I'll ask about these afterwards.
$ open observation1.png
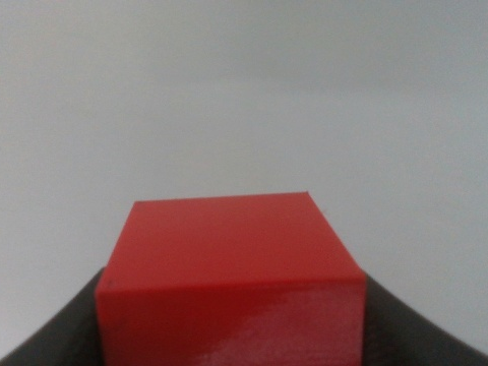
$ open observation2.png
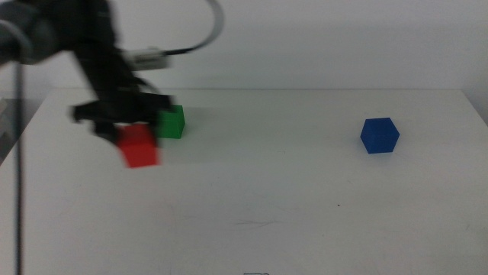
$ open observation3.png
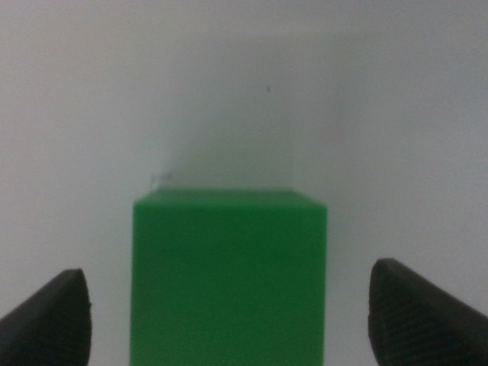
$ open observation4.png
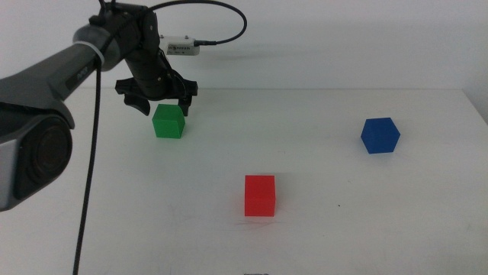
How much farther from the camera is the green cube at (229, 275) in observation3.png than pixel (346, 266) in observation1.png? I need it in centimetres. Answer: 2.4
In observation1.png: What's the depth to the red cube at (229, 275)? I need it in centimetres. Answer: 9.0
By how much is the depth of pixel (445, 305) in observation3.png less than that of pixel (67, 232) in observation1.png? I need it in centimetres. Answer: 12.5
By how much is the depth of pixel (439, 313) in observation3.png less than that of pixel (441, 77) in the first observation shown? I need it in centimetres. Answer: 12.5
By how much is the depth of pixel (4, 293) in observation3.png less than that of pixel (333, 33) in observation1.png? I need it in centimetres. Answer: 2.9
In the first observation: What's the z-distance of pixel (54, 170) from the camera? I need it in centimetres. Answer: 20.9
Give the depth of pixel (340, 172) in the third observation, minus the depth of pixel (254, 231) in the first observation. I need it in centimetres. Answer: 5.7
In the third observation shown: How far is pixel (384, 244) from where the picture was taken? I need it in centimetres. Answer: 17.7
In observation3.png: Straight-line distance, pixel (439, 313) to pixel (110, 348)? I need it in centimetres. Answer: 13.2
